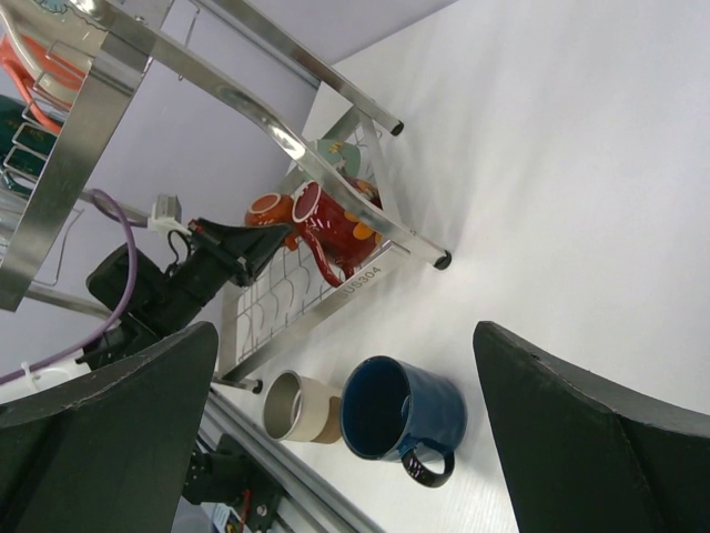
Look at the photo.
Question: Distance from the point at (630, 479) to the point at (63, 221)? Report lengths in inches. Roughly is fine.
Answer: 18

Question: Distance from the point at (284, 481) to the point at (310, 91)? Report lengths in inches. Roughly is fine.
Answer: 32

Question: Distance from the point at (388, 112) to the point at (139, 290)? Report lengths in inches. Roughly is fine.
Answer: 16

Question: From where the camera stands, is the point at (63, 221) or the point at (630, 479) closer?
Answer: point at (630, 479)

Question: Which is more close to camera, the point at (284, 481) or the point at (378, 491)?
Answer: point at (378, 491)

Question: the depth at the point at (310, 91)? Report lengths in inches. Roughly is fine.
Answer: 39

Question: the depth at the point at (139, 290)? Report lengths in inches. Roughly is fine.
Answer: 19

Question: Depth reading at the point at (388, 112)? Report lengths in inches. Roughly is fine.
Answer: 25

